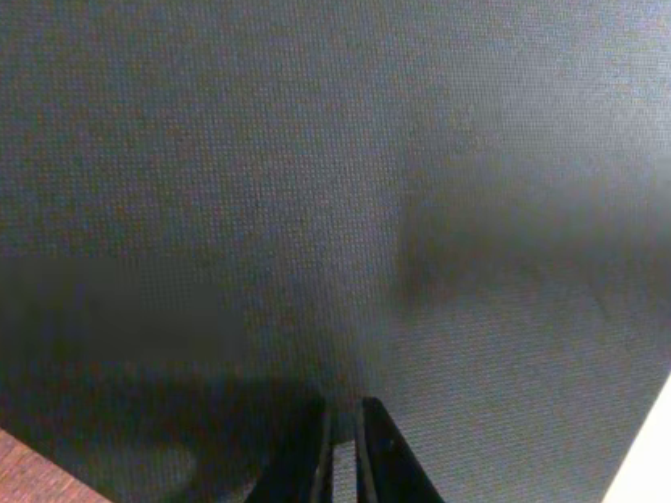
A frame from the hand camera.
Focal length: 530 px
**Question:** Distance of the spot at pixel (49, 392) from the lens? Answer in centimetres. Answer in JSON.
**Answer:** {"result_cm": 8.8}

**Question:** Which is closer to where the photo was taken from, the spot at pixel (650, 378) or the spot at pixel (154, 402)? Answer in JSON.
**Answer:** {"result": "spot at pixel (154, 402)"}

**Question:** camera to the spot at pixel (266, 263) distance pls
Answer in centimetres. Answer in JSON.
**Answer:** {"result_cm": 9.8}

